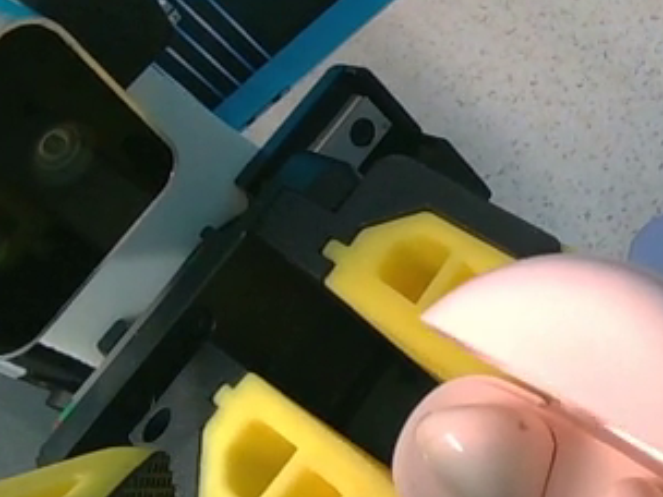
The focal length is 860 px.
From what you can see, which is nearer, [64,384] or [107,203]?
[107,203]

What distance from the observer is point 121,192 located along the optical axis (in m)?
0.136

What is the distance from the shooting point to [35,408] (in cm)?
69.1

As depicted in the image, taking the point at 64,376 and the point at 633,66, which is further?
the point at 633,66

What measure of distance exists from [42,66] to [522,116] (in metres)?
0.454

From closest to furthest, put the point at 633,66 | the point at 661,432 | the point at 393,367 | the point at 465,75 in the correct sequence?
the point at 661,432
the point at 393,367
the point at 633,66
the point at 465,75

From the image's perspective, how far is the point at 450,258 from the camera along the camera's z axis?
131 millimetres

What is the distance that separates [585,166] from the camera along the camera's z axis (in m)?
0.486

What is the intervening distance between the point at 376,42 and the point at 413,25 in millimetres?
34

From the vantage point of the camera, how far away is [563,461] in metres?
0.096

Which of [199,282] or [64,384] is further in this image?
[64,384]

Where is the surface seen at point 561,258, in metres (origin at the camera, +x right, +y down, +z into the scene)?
(0.026, 0.001, 0.096)

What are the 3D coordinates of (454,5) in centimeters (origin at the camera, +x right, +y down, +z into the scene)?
(9.4, -18.6, 63.6)

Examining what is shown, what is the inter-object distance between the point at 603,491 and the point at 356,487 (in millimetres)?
39

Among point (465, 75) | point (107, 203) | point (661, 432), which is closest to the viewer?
point (661, 432)

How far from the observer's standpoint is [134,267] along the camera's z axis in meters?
0.166

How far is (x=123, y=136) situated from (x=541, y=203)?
1.289ft

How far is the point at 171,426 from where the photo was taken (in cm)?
14.4

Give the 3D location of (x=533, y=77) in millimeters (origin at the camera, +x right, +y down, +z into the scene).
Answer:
(133, -113, 547)

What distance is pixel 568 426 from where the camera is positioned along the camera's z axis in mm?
98

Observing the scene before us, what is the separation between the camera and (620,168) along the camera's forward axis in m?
0.469

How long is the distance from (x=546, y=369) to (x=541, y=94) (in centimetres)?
47.4

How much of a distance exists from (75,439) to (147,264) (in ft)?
0.107
